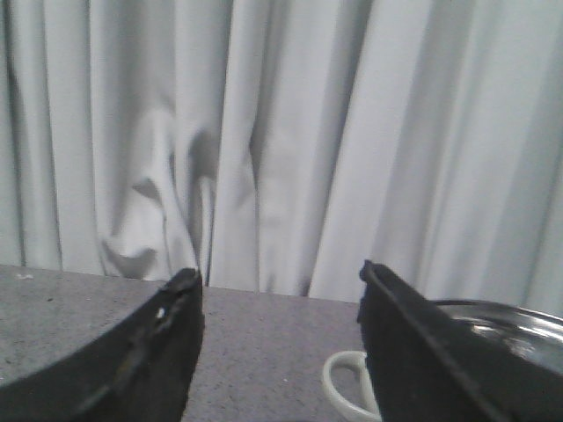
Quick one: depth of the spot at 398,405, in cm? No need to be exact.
9 cm from the camera.
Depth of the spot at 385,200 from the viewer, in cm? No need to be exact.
Looks like 66 cm.
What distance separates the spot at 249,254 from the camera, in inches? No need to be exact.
The camera is 27 in from the spot at 249,254.
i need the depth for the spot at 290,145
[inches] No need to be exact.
Estimated at 25 in.
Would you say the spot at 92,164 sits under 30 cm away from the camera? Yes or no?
no
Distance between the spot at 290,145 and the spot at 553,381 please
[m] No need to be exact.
They're about 0.59 m apart.
